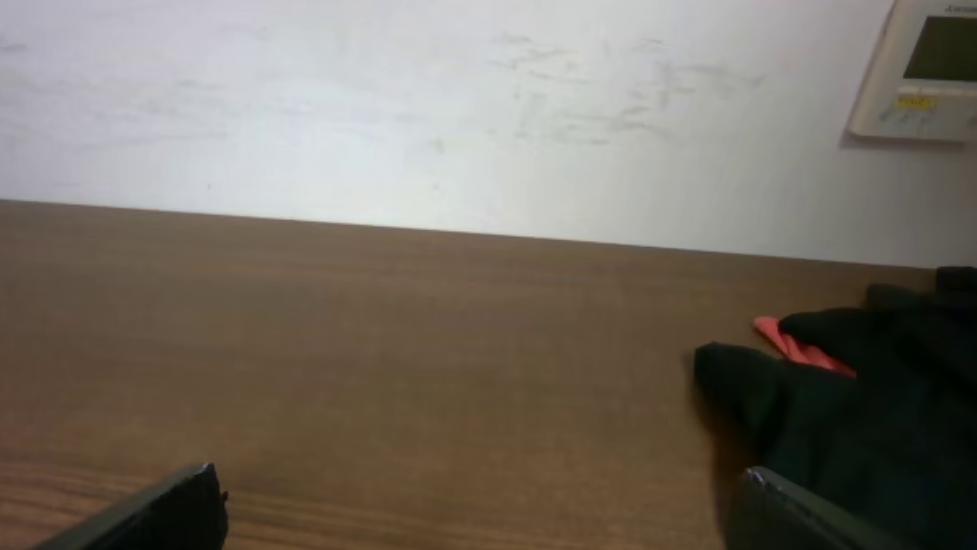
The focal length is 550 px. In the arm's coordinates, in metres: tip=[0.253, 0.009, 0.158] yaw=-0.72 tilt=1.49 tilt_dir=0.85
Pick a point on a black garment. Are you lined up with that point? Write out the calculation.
Black garment: pixel (892, 438)
Where the gripper would land if lowered straight down: below the image
Error right in the image ≈ 0.255 m
Error up in the image ≈ 0.175 m
Image right, in the arm's axes = (cos(yaw), sin(yaw)) = (cos(-0.72), sin(-0.72)) = (0.752, -0.659)
Image up, in the arm's axes = (-sin(yaw), cos(yaw)) = (0.659, 0.752)
Move = error right × image right + error up × image up = 0.255 × (0.752, -0.659) + 0.175 × (0.659, 0.752) = (0.307, -0.036) m
New position = tip + move = (0.253, 0.009) + (0.307, -0.036) = (0.560, -0.027) m
Distance to move = √(0.307² + (-0.036)²) = 0.309 m
Lined up (within 0.02 m)? 0.309 ≥ 0.02, so no
